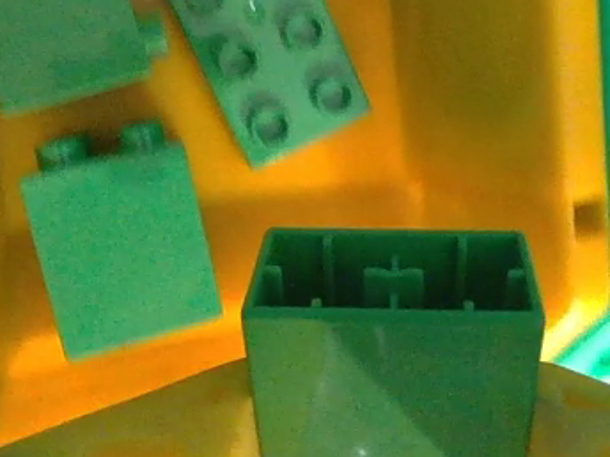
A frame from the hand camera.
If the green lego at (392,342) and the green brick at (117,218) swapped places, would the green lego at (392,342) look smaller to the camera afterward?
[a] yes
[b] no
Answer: a
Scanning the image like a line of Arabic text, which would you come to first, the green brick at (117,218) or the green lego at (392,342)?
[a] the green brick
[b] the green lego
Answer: b
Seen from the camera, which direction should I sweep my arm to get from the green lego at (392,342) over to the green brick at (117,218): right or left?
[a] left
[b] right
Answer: a
